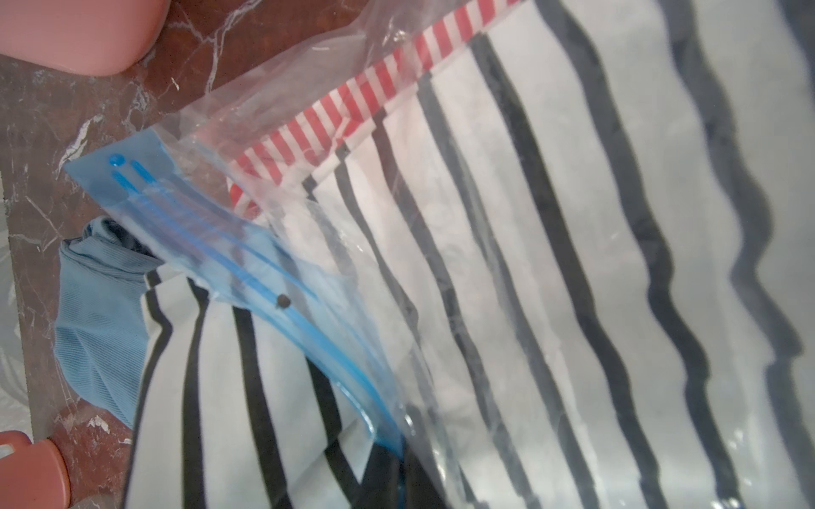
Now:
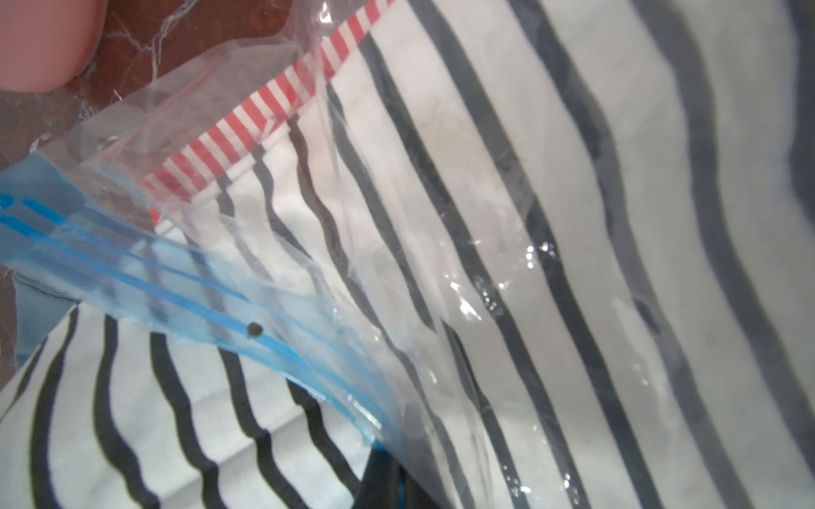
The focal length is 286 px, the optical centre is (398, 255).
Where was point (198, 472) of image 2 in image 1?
[255, 454]
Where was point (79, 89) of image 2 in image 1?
[136, 75]
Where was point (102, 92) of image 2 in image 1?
[159, 79]
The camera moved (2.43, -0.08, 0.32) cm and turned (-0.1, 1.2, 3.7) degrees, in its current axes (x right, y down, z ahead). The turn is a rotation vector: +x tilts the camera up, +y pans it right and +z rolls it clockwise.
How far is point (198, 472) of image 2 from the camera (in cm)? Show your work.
Match in image 1: (255, 454)
Lens distortion: small, but non-square pixels can throw off triangulation
Depth ≈ 11.8 cm
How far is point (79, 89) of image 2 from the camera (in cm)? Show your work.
Match in image 1: (136, 75)
Lens distortion: small, but non-square pixels can throw off triangulation
Depth ≈ 22.4 cm
